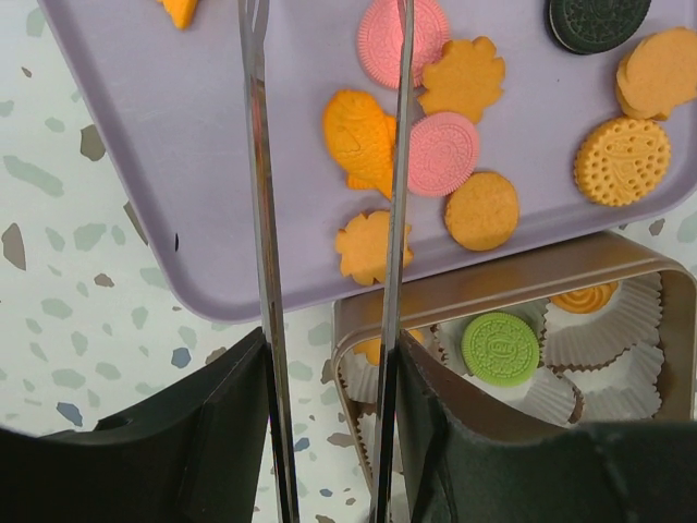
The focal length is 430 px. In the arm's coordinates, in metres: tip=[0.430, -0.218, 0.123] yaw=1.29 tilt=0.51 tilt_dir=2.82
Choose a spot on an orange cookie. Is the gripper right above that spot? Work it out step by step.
Orange cookie: at (463, 84)
Going straight down, the gripper lands at: (334, 250)
Error right in the image ≈ 0.061 m
Error up in the image ≈ 0.088 m
Image right, in the arm's axes = (cos(yaw), sin(yaw)) = (cos(1.29), sin(1.29)) = (0.277, 0.961)
Image up, in the arm's axes = (-sin(yaw), cos(yaw)) = (-0.961, 0.277)
Move = error right × image right + error up × image up = 0.061 × (0.277, 0.961) + 0.088 × (-0.961, 0.277) = (-0.068, 0.083) m
New position = tip + move = (0.430, -0.218) + (-0.068, 0.083) = (0.362, -0.135) m
Distance to move = √((-0.068)² + 0.083²) = 0.107 m
Lined up (within 0.02 m)? 0.107 ≥ 0.02, so no
